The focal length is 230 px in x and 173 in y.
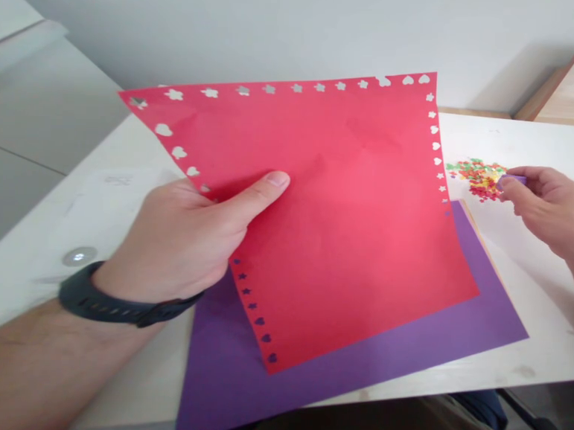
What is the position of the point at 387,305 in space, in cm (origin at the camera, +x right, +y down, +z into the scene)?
(8.9, 11.5, 21.3)

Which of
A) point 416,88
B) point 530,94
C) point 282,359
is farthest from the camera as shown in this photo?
point 530,94

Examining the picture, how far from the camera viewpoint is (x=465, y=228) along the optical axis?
23.5cm

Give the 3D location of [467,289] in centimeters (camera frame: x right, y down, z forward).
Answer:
(17.7, 10.9, 19.9)

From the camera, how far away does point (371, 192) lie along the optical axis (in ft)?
0.689

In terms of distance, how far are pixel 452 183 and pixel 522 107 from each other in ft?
2.628

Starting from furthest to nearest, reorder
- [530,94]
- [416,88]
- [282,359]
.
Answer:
[530,94] → [282,359] → [416,88]

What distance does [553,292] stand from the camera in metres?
0.172

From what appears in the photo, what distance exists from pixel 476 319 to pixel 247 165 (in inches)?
11.19

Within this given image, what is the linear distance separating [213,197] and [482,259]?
279 mm

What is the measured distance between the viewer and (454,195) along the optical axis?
0.262 m

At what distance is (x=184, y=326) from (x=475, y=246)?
0.298 meters

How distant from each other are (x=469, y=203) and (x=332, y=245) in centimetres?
20.3

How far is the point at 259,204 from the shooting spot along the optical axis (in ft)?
0.671

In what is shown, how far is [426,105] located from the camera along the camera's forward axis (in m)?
0.167

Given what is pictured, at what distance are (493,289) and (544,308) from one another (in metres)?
0.061

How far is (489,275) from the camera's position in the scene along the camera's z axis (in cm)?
20.2

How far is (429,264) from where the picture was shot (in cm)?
20.7

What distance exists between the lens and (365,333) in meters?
0.217

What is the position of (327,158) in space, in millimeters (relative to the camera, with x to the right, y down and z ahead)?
(32, -65, 209)

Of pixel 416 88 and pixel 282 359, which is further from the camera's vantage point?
pixel 282 359
